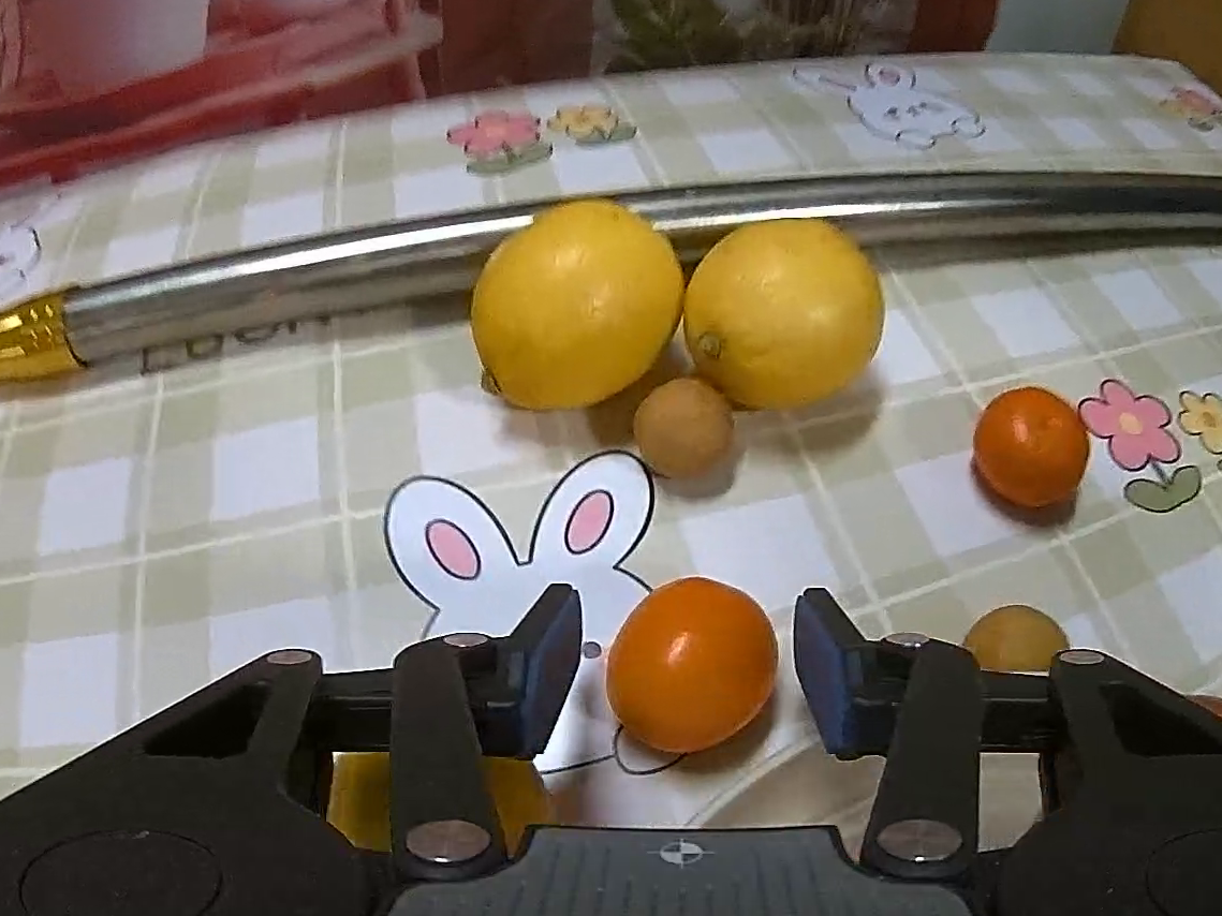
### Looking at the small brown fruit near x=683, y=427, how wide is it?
Approximately 2.7 cm.

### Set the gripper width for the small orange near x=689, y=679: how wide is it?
3.5 cm, roughly.

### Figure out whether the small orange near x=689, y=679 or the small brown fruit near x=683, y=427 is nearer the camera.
The small orange.

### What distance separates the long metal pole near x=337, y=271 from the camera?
Roughly 23.7 cm from the viewpoint.

